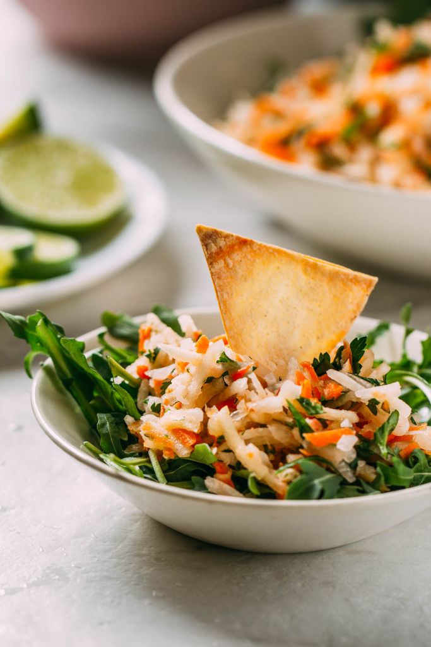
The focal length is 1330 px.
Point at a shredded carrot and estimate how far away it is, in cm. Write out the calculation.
Pixel: (327, 436)
Edge pixels: (305, 439), (354, 431)
Size in the image = √((354 − 305)² + (439 − 431)²) = 50 px
Actual size ≈ 1.7 cm
Depth = focal length × actual size ÷ size in the image = 1330 × 1.7 ÷ 50 = 45.2 cm
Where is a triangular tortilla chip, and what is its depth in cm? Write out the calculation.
Pixel: (280, 298)
Edge pixels: (208, 266), (349, 328)
Size in the image = √((349 − 208)² + (328 − 266)²) = 154 px
Actual size ≈ 6.0 cm
Depth = focal length × actual size ÷ size in the image = 1330 × 6.0 ÷ 154 = 51.8 cm
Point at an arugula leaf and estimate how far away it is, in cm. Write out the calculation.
Pixel: (313, 483)
Edge pixels: (289, 485), (341, 481)
Size in the image = √((341 − 289)² + (485 − 481)²) = 52 px
Actual size ≈ 1.8 cm
Depth = focal length × actual size ÷ size in the image = 1330 × 1.8 ÷ 52 = 46.0 cm
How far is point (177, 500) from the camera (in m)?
0.46
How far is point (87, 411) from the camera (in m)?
0.53
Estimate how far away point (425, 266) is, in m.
0.71
